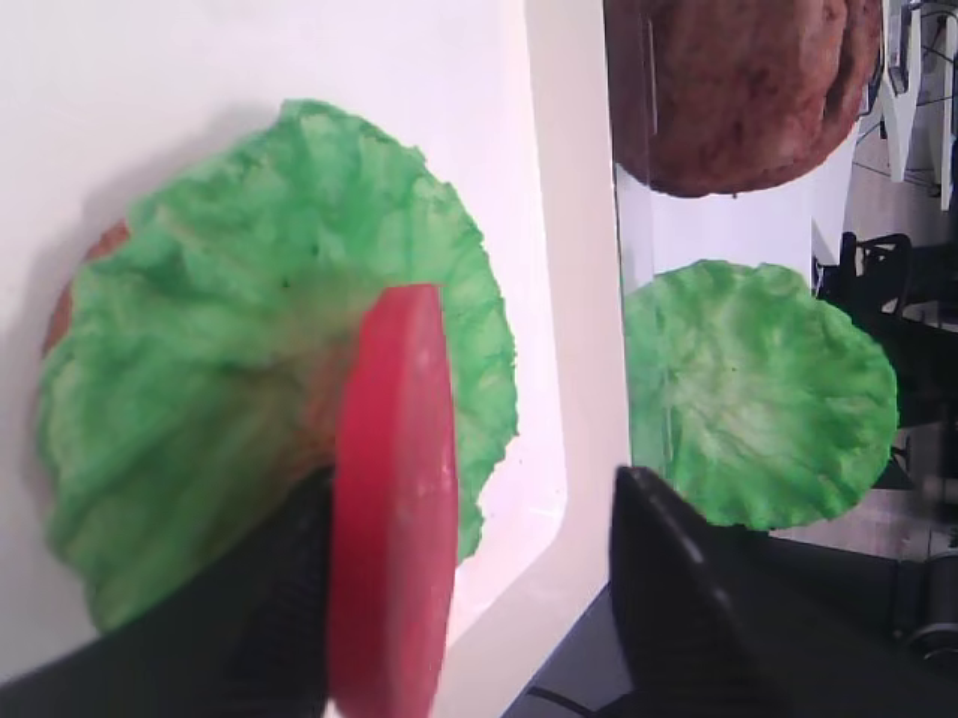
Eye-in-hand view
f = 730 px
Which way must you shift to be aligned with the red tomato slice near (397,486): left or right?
The answer is left.
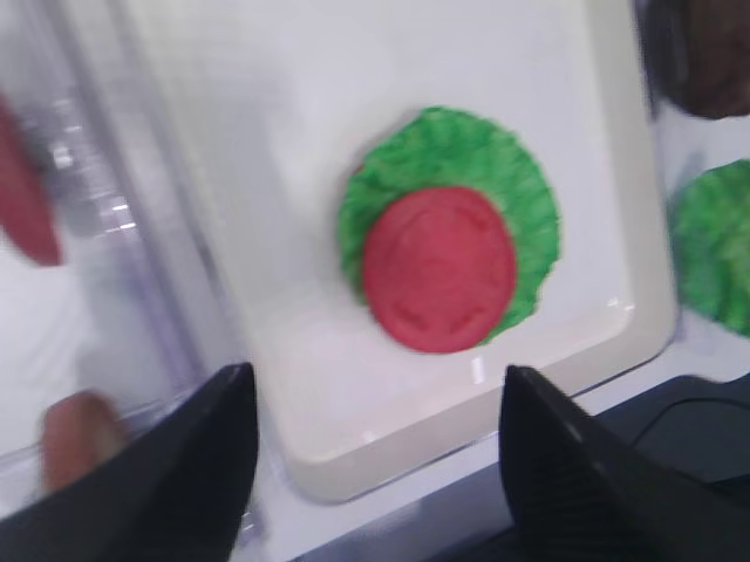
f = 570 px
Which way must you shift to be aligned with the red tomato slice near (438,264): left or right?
The answer is right.
